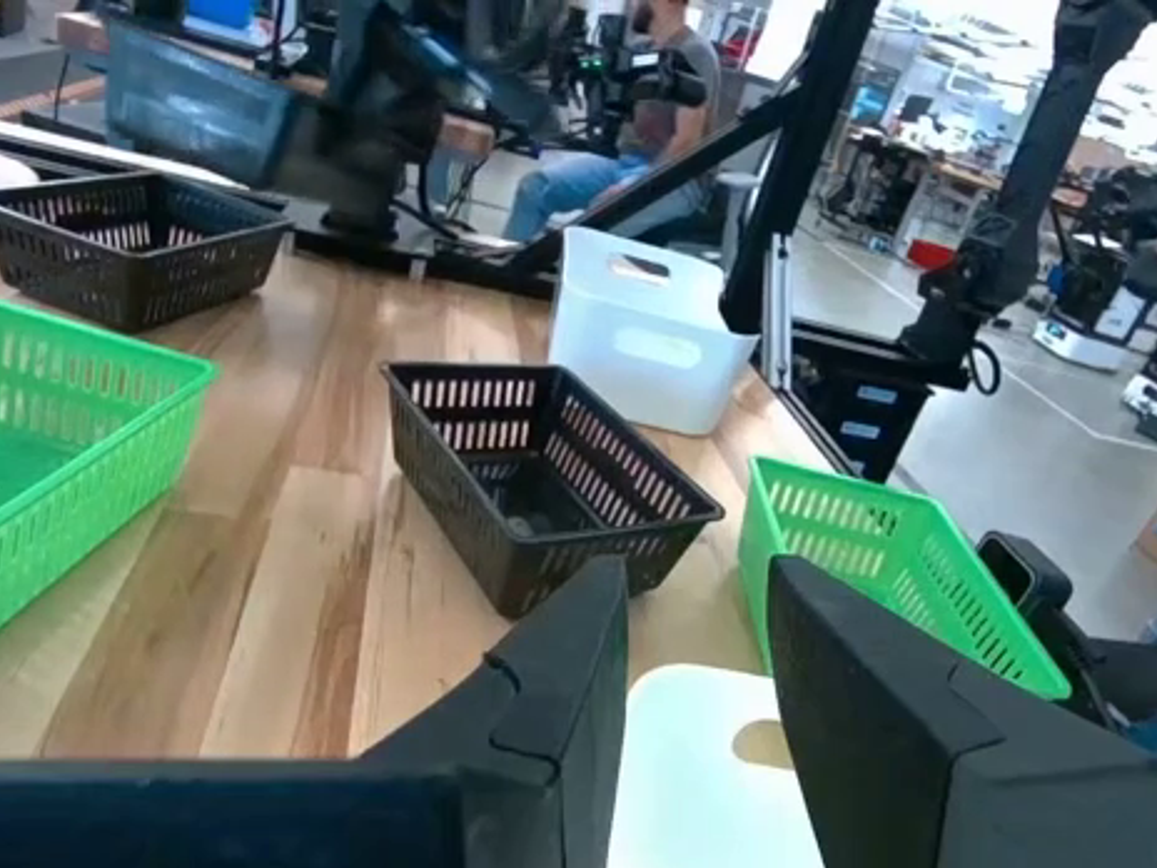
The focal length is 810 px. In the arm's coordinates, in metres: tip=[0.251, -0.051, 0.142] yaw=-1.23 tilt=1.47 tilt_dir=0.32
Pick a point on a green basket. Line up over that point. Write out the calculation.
Green basket: pixel (16, 415)
Going straight down, the gripper lands: below the picture
Error right in the picture ≈ -0.250 m
Error up in the picture ≈ 0.231 m
Picture right, in the arm's axes = (cos(yaw), sin(yaw)) = (cos(-1.23), sin(-1.23)) = (0.334, -0.942)
Picture up, in the arm's axes = (-sin(yaw), cos(yaw)) = (0.942, 0.334)
Move = error right · picture right + error up · picture up = -0.250 · (0.334, -0.942) + 0.231 · (0.942, 0.334) = (0.134, 0.313) m
Goal = tip + move = (0.251, -0.051) + (0.134, 0.313) = (0.385, 0.262) m
Length of the move = √(0.134² + 0.313²) = 0.340 m
Lined up to begin with (within 0.02 m)? 0.340 ≥ 0.02, so no
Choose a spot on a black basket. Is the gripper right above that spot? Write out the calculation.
Black basket: pixel (547, 487)
Going straight down, the gripper lands: below the picture
Error right in the picture ≈ -0.016 m
Error up in the picture ≈ 0.321 m
Picture right, in the arm's axes = (cos(yaw), sin(yaw)) = (cos(-1.23), sin(-1.23)) = (0.334, -0.942)
Picture up, in the arm's axes = (-sin(yaw), cos(yaw)) = (0.942, 0.334)
Move = error right · picture right + error up · picture up = -0.016 · (0.334, -0.942) + 0.321 · (0.942, 0.334) = (0.297, 0.122) m
Goal = tip + move = (0.251, -0.051) + (0.297, 0.122) = (0.548, 0.071) m
Length of the move = √(0.297² + 0.122²) = 0.321 m
Lined up (within 0.02 m)? 0.321 ≥ 0.02, so no
